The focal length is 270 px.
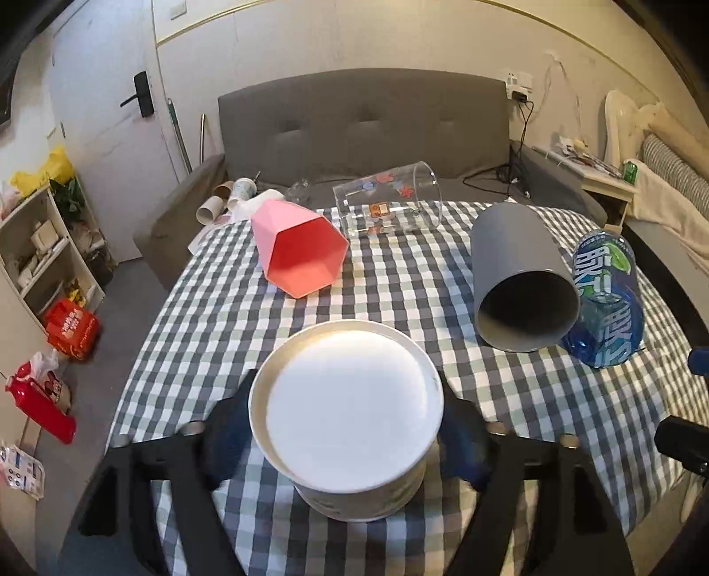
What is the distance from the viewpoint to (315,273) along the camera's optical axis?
8.46 inches

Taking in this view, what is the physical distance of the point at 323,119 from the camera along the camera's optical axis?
83.0cm

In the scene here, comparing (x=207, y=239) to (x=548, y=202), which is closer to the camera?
(x=207, y=239)

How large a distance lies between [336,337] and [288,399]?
0.03m

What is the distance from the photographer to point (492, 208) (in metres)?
0.18

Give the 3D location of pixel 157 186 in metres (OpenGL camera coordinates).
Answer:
(-0.972, 0.609, -1.075)

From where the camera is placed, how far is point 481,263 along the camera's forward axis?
0.515ft

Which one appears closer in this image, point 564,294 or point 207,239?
point 564,294

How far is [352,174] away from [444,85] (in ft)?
1.70

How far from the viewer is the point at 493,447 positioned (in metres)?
0.07

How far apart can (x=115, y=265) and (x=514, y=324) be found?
2132 mm

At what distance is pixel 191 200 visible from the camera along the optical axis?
30.19 inches

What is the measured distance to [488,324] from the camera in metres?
0.17

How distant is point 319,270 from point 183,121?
48.73 inches

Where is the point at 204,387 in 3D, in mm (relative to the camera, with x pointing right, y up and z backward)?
(-96, -57, -163)

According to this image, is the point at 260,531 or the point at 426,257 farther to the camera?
the point at 426,257

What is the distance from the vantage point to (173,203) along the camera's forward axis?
68.8cm

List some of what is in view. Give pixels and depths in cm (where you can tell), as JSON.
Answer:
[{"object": "blue cut-off plastic bottle", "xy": [609, 301]}, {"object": "pink faceted plastic cup", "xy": [301, 250], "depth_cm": 19.6}, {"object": "grey cylindrical cup", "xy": [518, 276]}, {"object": "clear printed glass", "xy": [390, 204]}]
